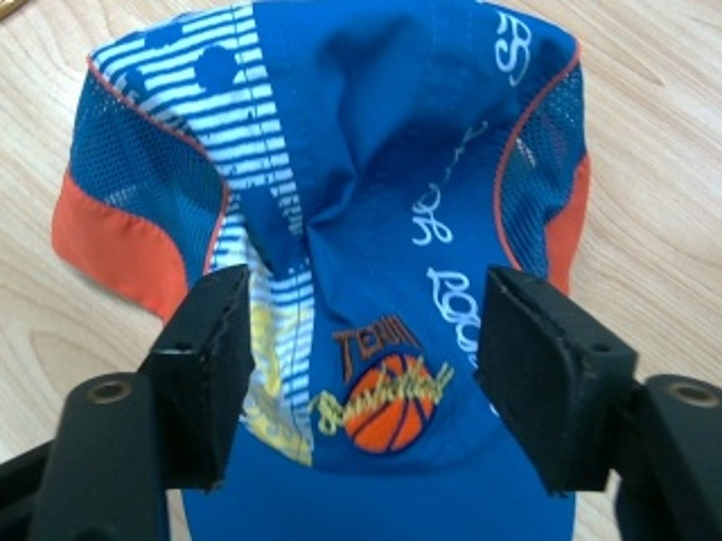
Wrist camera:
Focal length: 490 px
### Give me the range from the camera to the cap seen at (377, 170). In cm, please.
15 centimeters

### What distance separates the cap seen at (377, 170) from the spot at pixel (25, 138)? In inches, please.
7 inches

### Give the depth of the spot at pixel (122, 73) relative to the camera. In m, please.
0.13 meters

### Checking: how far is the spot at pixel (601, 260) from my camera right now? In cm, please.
22 centimeters

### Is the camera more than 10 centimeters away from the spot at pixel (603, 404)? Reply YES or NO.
NO

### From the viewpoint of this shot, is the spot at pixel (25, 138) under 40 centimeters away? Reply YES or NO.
YES

